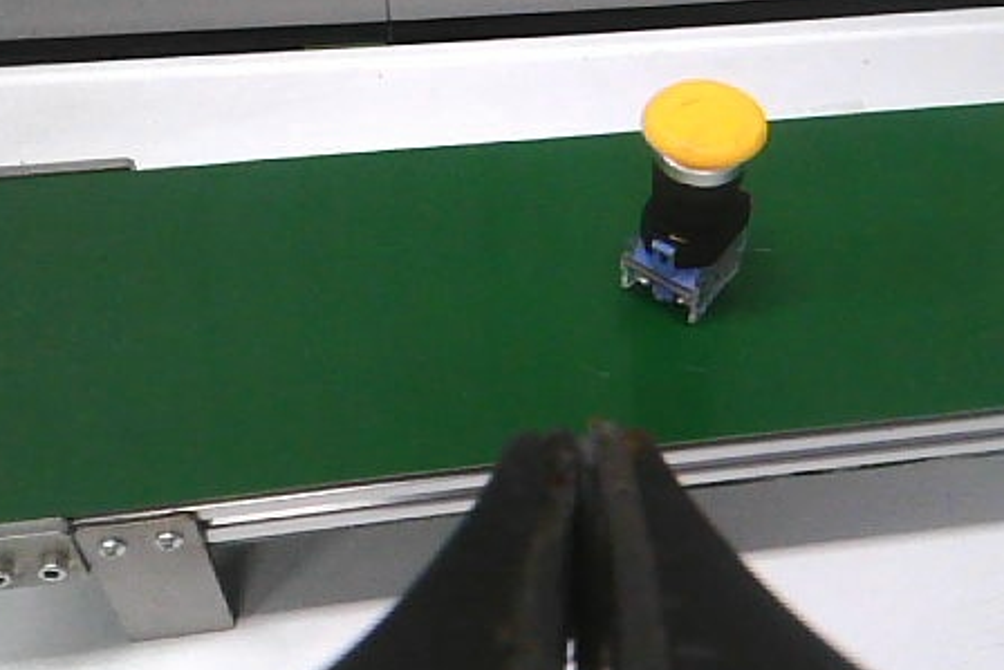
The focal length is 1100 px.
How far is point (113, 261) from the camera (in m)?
0.380
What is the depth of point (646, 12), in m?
0.603
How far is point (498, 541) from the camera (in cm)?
9.2
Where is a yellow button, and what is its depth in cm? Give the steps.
Position in the image: (704, 124)
Edge pixels: (644, 124), (767, 124)
Span in the image = 767 - 644 = 123 px
True span ≈ 3.6 cm
Depth = focal length * true span / span in the image = 1100 * 3.6 / 123 = 32.2 cm
